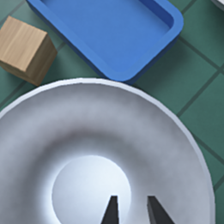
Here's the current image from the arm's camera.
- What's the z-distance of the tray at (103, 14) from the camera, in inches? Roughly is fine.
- About 10 inches from the camera.
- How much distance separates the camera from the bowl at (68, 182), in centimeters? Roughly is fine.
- Roughly 21 centimeters from the viewpoint.
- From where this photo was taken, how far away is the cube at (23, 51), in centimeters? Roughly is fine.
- Its depth is about 21 centimeters.
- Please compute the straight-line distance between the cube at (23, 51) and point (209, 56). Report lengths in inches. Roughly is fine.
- Estimated: 6 inches.
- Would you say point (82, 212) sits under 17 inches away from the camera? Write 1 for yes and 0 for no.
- 1
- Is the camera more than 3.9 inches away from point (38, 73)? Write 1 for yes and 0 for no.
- 1
